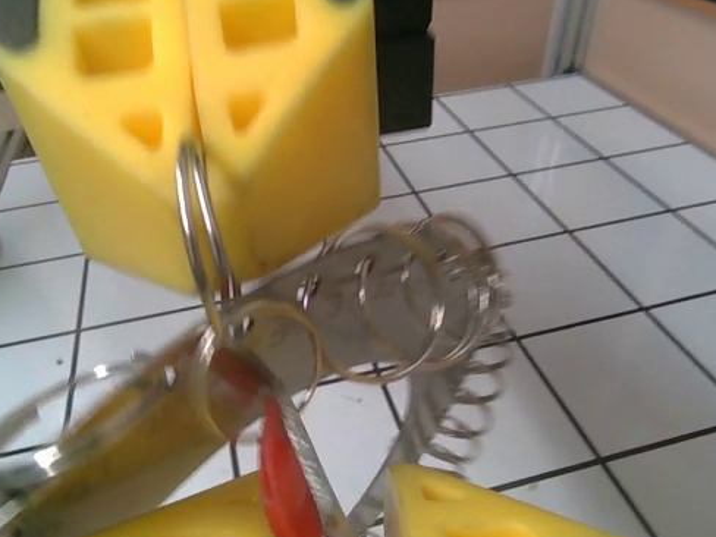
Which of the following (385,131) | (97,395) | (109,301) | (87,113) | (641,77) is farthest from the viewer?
(641,77)

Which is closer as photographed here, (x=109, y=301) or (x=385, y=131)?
(x=385, y=131)

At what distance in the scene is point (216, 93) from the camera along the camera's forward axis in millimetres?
69

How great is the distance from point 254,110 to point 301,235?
18mm

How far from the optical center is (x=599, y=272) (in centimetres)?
45.7

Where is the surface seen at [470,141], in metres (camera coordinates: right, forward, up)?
(0.119, 0.630, 0.136)

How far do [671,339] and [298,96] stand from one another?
40.3cm

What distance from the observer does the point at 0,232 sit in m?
0.519

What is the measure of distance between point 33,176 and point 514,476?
1.825ft

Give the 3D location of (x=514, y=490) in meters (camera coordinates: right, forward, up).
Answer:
(0.085, 0.315, -0.121)

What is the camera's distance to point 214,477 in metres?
0.323

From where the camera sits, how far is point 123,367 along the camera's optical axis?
1.232 feet

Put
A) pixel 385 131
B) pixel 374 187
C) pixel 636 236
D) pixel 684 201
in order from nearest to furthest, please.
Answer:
1. pixel 374 187
2. pixel 385 131
3. pixel 636 236
4. pixel 684 201

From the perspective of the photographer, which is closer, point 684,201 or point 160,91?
point 160,91

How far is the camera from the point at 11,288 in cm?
45.7

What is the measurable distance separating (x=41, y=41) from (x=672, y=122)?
0.714m

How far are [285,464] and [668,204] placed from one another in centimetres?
54.1

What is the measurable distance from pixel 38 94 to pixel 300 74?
3.2cm

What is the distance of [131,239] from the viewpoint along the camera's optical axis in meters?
0.075

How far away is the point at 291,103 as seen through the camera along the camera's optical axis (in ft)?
0.226

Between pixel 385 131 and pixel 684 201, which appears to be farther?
pixel 684 201

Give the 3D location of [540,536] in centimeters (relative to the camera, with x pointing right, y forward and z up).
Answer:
(2.1, 6.8, -3.1)

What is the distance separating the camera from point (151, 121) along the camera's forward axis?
68mm
